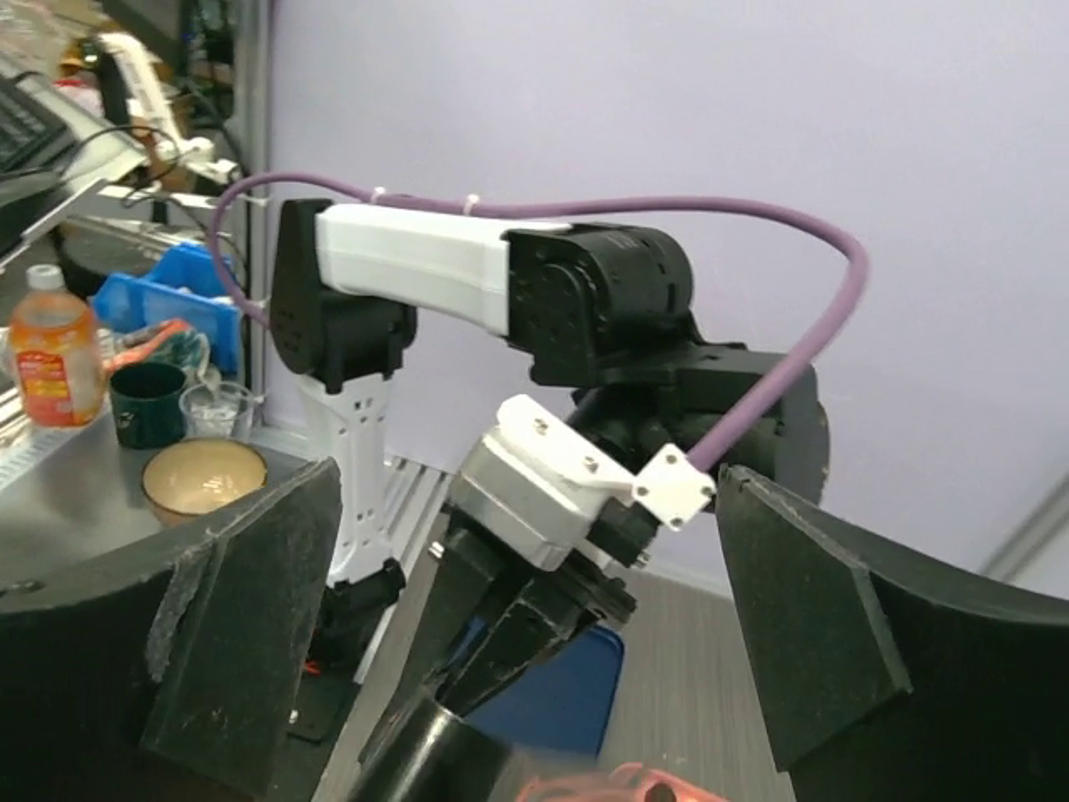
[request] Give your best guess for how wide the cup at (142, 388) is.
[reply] 7.7 centimetres.
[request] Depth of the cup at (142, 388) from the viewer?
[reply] 83.7 centimetres.
